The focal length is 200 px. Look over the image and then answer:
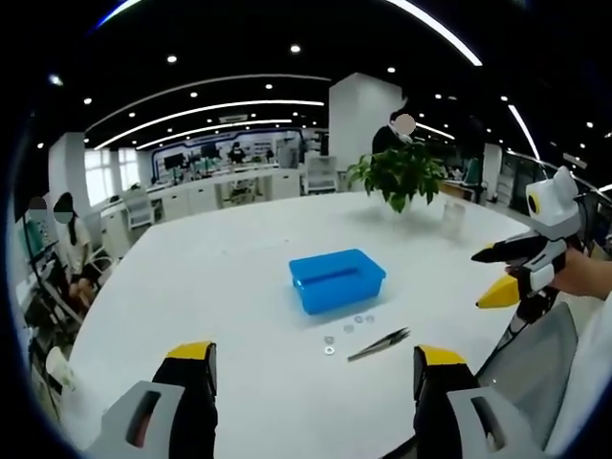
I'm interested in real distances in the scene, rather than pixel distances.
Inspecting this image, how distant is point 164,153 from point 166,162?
2.164 feet

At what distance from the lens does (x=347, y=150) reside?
3.154 m

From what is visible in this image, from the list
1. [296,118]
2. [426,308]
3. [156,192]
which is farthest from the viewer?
[296,118]

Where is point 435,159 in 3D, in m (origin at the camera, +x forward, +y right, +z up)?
(0.642, 0.463, 0.355)

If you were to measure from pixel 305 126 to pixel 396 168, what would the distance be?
17.844 ft

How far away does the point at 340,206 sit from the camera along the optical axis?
3.310ft

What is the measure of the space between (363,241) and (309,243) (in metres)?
0.173

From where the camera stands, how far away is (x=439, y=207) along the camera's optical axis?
104.6 cm

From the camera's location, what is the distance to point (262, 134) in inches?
183.37

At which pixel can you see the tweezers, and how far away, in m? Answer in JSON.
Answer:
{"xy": [379, 344], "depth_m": 0.289}

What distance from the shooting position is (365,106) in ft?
8.386

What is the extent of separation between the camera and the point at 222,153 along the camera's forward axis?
455.0 cm

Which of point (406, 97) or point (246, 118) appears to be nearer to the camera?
point (406, 97)

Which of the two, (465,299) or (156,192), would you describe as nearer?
(465,299)

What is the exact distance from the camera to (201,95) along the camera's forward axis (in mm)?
2741

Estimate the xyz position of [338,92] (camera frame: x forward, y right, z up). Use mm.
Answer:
(2823, 377, 2828)

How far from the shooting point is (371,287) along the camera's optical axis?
0.378 meters

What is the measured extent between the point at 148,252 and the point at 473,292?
1.047 m
